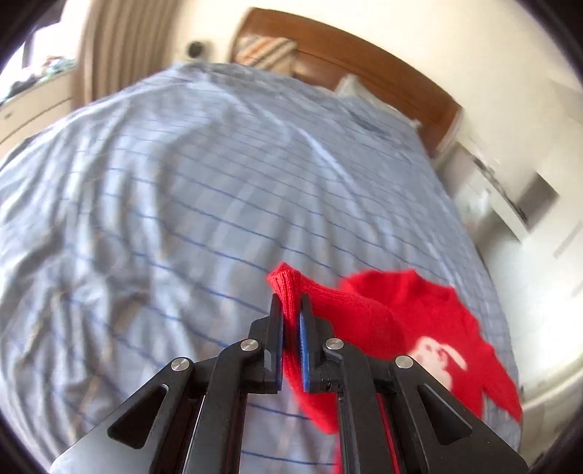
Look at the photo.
### Give me the range from the camera to the spot at pixel (167, 75). [centimeters]
The camera is 63.7 centimetres from the spot at pixel (167, 75).

### depth of the spot at pixel (453, 325) relative to the spot at pixel (182, 318), how much more
[centimeters]
Looks like 12.2 centimetres.

### Estimate the extra distance from the camera to the spot at pixel (155, 104) compared with the spot at pixel (396, 282). [centimeters]
12.4 centimetres, approximately.

### Please verify whether the lens is less than 80 centimetres from the spot at pixel (442, 239).
yep

### How far do you reckon the spot at pixel (155, 104) is from the spot at pixel (151, 96)? [centimeters]
Best guess: 7.4 centimetres.

### Estimate the distance from the camera to the spot at pixel (151, 96). [centimeters]
Estimated at 48.6 centimetres.

